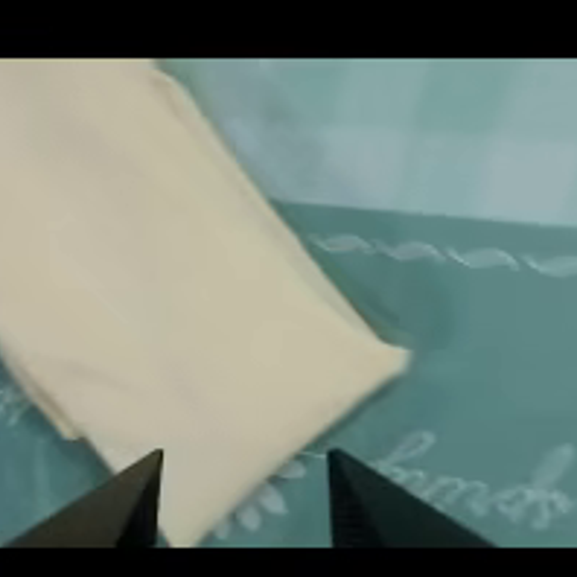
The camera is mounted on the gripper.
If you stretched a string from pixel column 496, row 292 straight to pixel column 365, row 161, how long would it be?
Going straight from pixel column 496, row 292 to pixel column 365, row 161 covers 92 mm.
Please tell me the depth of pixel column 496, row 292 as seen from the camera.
The estimated depth of pixel column 496, row 292 from the camera is 335 mm.
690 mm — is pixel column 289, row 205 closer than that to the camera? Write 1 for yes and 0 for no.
1
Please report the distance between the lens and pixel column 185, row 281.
Measured from the camera, pixel column 185, row 281 is 371 mm away.
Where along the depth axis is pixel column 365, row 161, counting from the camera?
Pixel column 365, row 161 sits 350 mm from the camera.
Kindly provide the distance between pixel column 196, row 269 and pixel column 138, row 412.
distance from pixel column 196, row 269 to pixel column 138, row 412 is roughly 91 mm
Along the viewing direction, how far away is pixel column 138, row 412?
From where the picture was taken, pixel column 138, row 412 is about 379 mm away.
